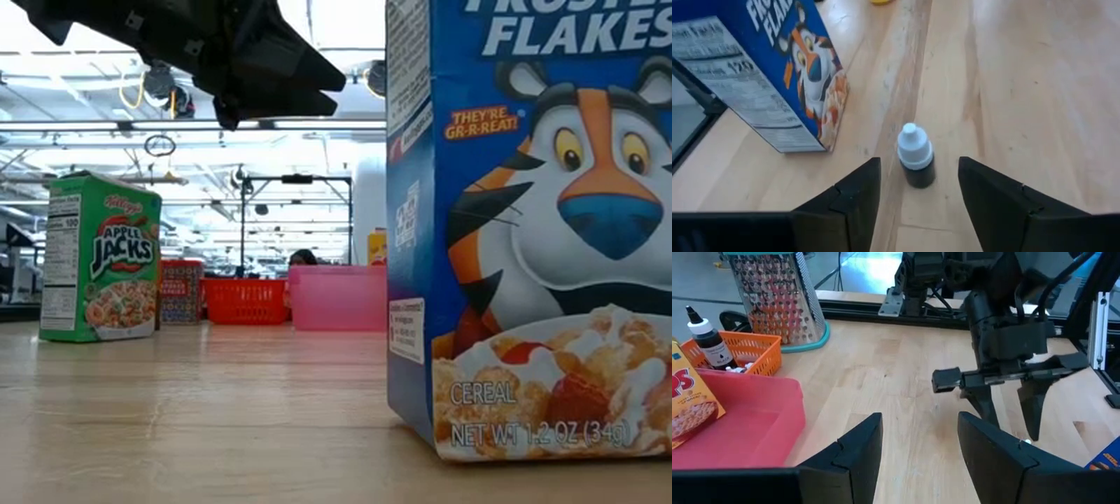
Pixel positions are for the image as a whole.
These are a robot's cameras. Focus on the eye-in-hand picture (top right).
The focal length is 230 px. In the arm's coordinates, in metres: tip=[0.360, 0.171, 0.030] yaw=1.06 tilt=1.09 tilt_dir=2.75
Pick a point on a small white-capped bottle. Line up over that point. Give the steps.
Small white-capped bottle: at (915, 155)
Where the gripper would land: (919, 166)
Gap right in the picture: about -0.001 m
Gap up in the picture: about 0.003 m
Picture right, in the arm's axes = (cos(yaw), sin(yaw)) = (cos(1.06), sin(1.06)) = (0.489, 0.872)
Picture up, in the arm's axes = (-sin(yaw), cos(yaw)) = (-0.872, 0.489)
Move = gap right * picture right + gap up * picture up = -0.001 * (0.489, 0.872) + 0.003 * (-0.872, 0.489) = (-0.003, 0.001) m
Goal = tip + move = (0.360, 0.171) + (-0.003, 0.001) = (0.357, 0.172) m
Length of the move = sqrt((-0.003)^2 + 0.001^2) = 0.003 m
Lined up already (within 0.02 m)? 0.003 < 0.02, so yes
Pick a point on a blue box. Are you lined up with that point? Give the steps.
Blue box: at (770, 77)
Where the gripper would land: (919, 166)
Gap right in the picture: about -0.061 m
Gap up in the picture: about 0.030 m
Picture right, in the arm's axes = (cos(yaw), sin(yaw)) = (cos(1.06), sin(1.06)) = (0.489, 0.872)
Picture up, in the arm's axes = (-sin(yaw), cos(yaw)) = (-0.872, 0.489)
Move = gap right * picture right + gap up * picture up = -0.061 * (0.489, 0.872) + 0.030 * (-0.872, 0.489) = (-0.056, -0.039) m
Goal = tip + move = (0.360, 0.171) + (-0.056, -0.039) = (0.304, 0.132) m
Length of the move = sqrt((-0.056)^2 + (-0.039)^2) = 0.068 m
Lined up (within 0.02 m)? 0.068 >= 0.02, so no
